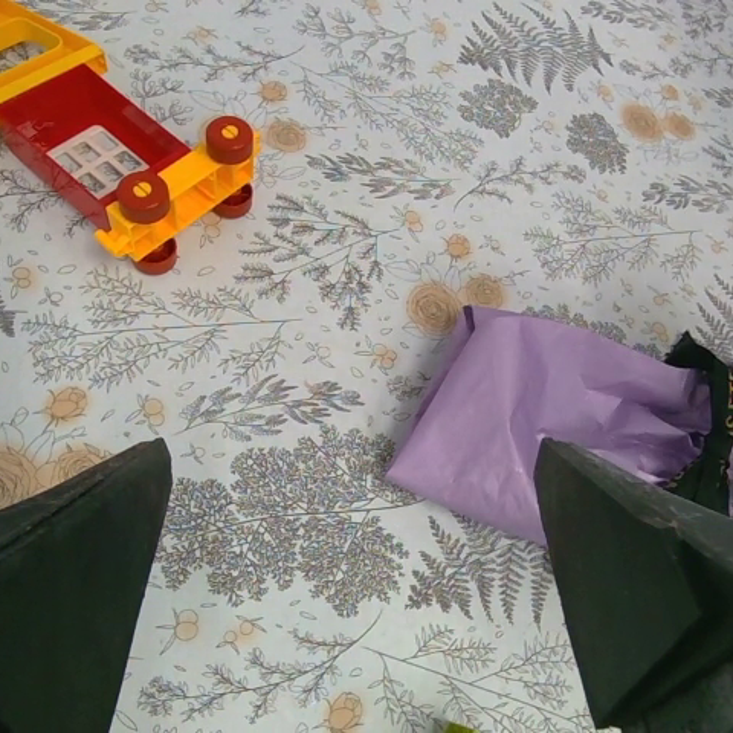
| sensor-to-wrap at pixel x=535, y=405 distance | 39 centimetres |
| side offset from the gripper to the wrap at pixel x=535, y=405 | right: 10 centimetres |
